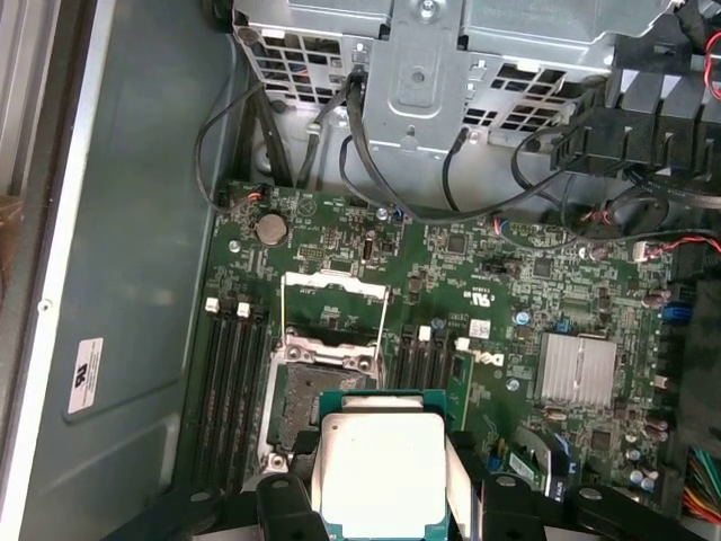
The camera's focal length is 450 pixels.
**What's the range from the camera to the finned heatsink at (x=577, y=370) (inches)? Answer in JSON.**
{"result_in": 11.0}

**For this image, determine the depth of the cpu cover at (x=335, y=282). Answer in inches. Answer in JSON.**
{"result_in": 11.7}

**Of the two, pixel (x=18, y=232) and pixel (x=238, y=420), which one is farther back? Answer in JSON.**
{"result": "pixel (x=238, y=420)"}

